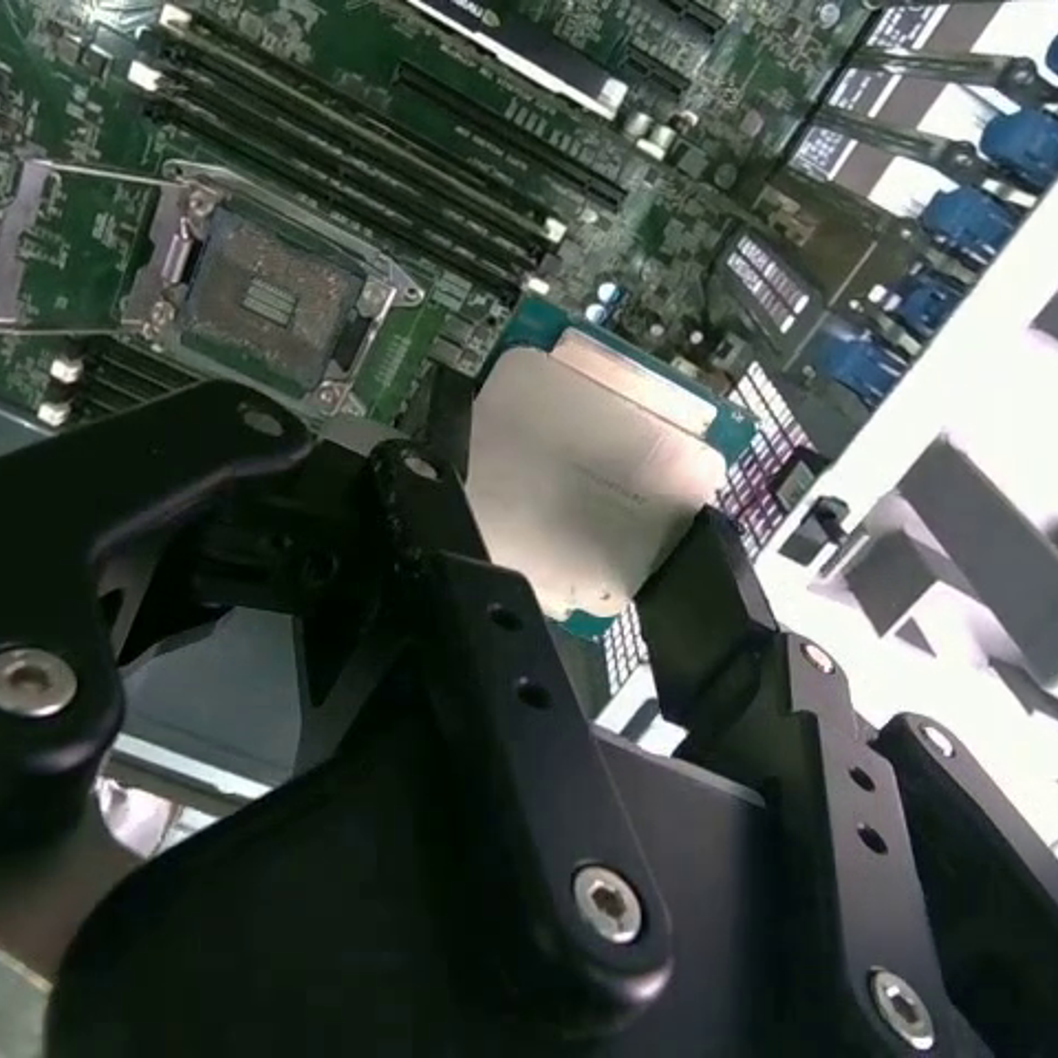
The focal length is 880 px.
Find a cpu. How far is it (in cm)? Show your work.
Pixel: (587, 463)
Edge pixels: (472, 415), (680, 534)
Apparent size = sqrt((680 - 472)^2 + (534 - 415)^2) = 240 px
True size: about 4.1 cm
Distance from the camera = focal length * true size / apparent size = 880 * 4.1 / 240 = 15.0 cm
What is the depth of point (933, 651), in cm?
43.9
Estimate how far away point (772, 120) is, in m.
0.306
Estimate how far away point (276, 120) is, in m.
0.305
